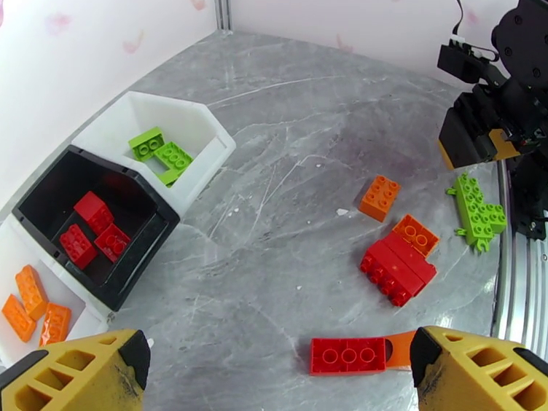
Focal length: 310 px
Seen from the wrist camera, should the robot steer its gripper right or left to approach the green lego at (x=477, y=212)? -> right
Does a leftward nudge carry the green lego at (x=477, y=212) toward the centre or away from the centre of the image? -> toward the centre
